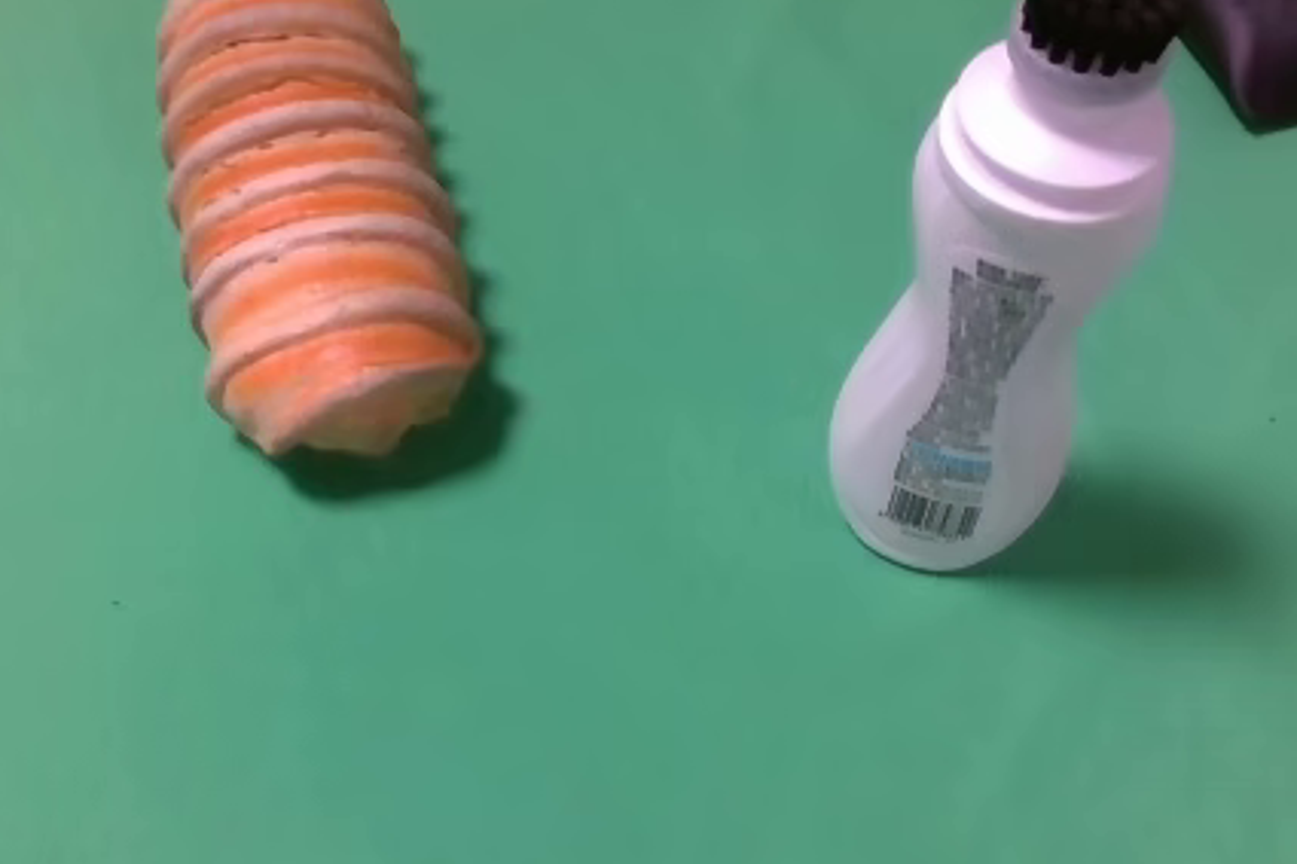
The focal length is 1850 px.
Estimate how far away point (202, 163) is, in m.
0.437
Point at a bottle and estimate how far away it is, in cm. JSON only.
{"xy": [1045, 157], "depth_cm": 31.0}
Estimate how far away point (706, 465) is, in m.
0.445
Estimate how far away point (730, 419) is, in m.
0.453
